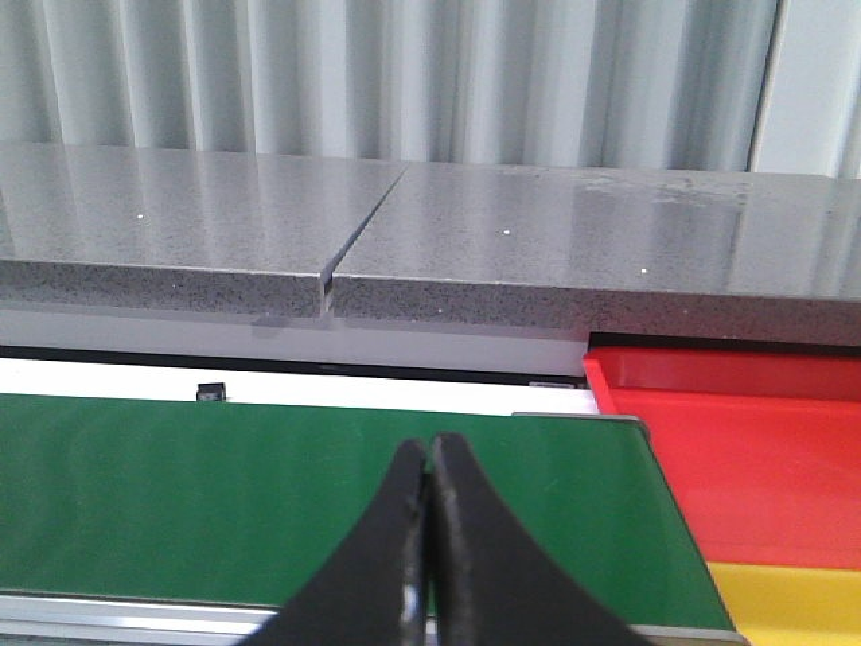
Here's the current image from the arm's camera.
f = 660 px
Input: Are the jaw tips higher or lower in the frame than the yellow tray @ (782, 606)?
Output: Higher.
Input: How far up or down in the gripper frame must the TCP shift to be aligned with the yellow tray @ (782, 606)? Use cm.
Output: Down by 18.5 centimetres.
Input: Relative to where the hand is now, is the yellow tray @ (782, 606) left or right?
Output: Right.
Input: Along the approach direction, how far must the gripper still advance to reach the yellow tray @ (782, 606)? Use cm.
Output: 16.3 centimetres.
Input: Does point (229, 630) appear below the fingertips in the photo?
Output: Yes.
